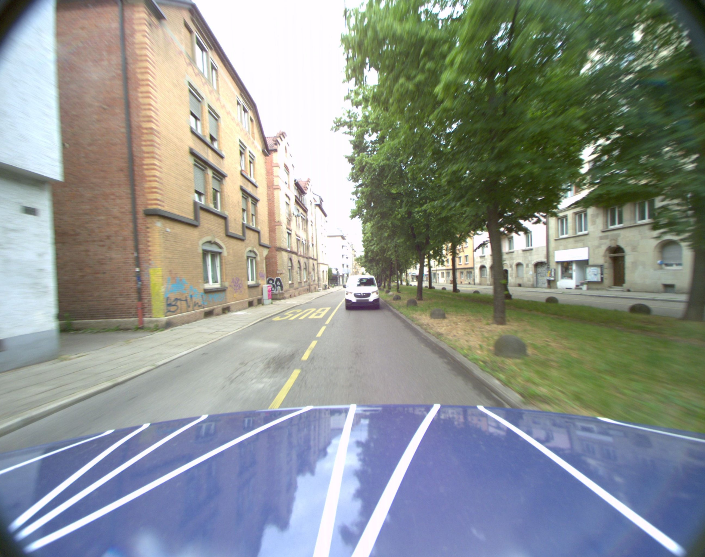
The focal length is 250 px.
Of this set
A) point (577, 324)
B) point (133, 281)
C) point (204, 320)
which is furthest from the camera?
point (204, 320)

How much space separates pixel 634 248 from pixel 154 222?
87.0 ft

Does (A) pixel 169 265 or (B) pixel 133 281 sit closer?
(B) pixel 133 281

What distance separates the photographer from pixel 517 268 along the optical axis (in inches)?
1143

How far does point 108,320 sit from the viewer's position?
8.31m

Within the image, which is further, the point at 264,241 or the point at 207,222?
the point at 264,241

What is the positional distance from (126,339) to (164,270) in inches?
94.2

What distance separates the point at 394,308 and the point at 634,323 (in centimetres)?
837

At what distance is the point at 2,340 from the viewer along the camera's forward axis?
15.0ft

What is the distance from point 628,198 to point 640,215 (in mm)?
18833

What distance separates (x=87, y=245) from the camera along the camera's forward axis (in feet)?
27.0

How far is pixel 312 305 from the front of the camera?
17.7m

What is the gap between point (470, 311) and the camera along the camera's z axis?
992 centimetres

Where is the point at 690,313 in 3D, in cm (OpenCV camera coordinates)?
(837, 81, 616)

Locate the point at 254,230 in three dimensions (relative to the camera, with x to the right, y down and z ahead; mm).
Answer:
(-6324, -3243, 15741)

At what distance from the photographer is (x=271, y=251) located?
2163cm

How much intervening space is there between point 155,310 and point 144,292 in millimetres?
704

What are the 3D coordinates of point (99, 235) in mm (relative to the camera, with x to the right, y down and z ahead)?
(-8474, -1523, 8240)

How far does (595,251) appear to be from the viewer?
19133mm

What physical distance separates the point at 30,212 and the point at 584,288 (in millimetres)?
29384

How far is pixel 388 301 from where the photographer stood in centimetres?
1685

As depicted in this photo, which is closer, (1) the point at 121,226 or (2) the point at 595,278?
(1) the point at 121,226

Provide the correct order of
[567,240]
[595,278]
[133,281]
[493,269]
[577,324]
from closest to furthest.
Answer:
[493,269]
[577,324]
[133,281]
[595,278]
[567,240]
